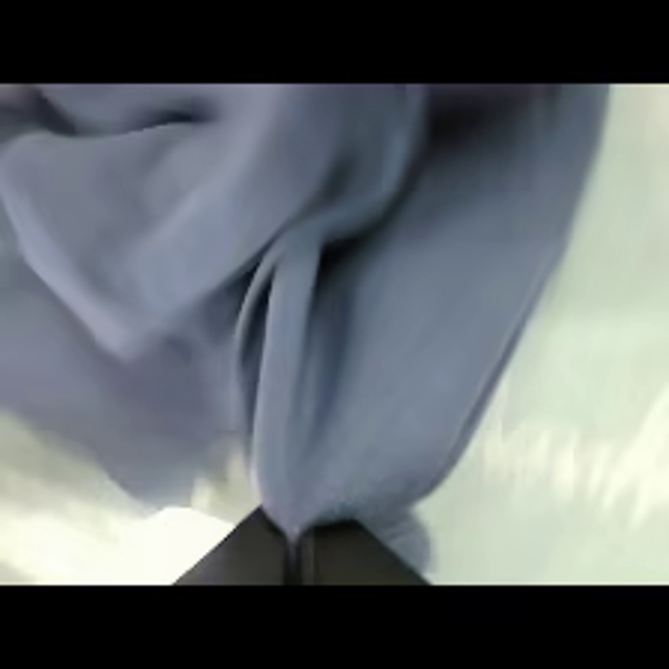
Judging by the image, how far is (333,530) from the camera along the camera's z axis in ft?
0.526

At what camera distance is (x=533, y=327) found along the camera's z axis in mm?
287

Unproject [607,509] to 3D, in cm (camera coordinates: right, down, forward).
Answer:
(13.3, 5.7, 28.7)

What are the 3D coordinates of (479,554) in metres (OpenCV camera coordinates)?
(0.087, 0.083, 0.316)

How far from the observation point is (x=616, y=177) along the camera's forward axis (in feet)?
0.854

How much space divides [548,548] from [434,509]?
0.169 ft

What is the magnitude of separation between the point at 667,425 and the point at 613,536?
5.3 cm

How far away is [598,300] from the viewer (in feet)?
0.893

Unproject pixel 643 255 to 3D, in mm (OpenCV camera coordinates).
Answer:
(133, -45, 259)

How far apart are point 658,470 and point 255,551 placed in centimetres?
20.0

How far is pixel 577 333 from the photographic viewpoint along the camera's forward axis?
279 mm

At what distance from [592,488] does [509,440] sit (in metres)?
0.038

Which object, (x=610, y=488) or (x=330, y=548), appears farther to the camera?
(x=610, y=488)

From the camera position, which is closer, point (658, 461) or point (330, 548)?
point (330, 548)

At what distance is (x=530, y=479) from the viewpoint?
0.300 metres

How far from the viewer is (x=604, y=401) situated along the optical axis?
279 mm

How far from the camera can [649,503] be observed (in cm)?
27.8

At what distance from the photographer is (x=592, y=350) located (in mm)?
278

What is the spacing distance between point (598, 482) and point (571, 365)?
5.0 centimetres

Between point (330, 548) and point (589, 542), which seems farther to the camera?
point (589, 542)

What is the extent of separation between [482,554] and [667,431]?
9.6 cm
